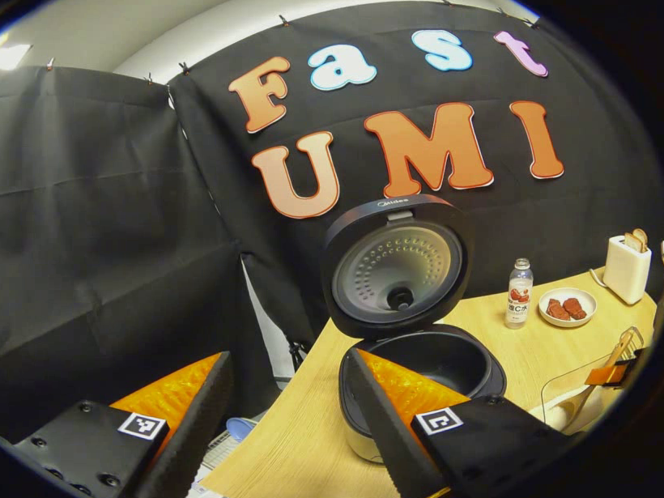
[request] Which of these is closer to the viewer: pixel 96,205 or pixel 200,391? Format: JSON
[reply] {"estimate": "pixel 200,391"}
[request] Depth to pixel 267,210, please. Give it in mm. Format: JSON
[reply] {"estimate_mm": 1012}
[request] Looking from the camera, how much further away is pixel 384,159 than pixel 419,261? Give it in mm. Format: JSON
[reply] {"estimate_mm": 402}
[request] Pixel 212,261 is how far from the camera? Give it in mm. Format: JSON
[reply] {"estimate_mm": 907}
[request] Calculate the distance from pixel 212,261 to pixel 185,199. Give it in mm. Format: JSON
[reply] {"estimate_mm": 294}
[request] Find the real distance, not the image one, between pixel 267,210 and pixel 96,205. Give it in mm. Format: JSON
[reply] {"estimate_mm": 651}
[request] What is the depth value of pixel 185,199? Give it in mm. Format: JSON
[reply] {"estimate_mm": 850}
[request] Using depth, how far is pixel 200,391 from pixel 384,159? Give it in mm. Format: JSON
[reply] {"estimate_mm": 824}
